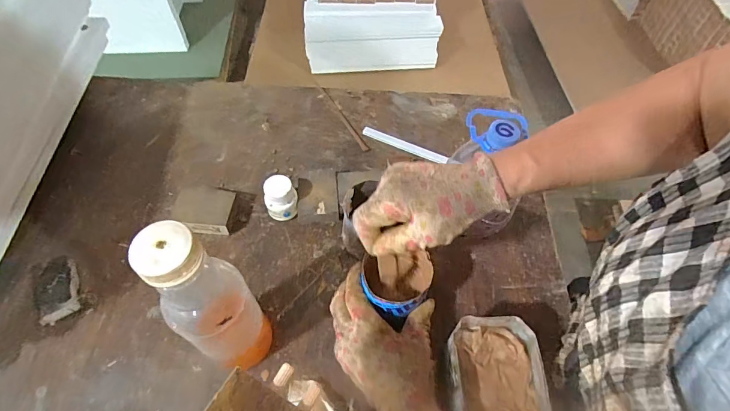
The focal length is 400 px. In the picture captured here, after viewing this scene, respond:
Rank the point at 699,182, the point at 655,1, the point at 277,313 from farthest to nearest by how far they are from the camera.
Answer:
the point at 655,1, the point at 277,313, the point at 699,182

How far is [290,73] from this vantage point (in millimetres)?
1607

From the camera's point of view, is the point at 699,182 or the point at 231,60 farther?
the point at 231,60

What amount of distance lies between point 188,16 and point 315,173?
1.841m

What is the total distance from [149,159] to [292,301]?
30.2cm

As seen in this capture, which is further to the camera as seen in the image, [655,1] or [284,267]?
[655,1]

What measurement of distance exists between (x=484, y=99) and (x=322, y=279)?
1.261ft

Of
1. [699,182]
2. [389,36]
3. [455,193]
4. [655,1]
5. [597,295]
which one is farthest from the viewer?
[655,1]

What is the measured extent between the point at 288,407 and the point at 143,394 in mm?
248

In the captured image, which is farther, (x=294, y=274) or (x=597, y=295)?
(x=294, y=274)

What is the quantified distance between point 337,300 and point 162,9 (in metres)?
1.592

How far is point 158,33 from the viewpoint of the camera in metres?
1.561

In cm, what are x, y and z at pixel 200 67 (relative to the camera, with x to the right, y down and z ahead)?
(-71.2, -59.7, 171.5)

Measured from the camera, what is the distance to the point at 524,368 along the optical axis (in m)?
0.362

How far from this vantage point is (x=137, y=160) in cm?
54.9

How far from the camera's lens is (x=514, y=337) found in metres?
0.372

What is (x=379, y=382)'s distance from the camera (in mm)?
339

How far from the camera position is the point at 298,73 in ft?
5.303

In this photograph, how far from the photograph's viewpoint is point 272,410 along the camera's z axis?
0.723 ft

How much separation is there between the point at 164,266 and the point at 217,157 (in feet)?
1.083

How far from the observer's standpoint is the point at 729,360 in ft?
0.533

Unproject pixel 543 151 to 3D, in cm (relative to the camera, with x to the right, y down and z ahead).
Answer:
(14.7, -4.5, 32.7)

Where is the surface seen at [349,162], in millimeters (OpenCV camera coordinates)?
(-21, -60, 554)
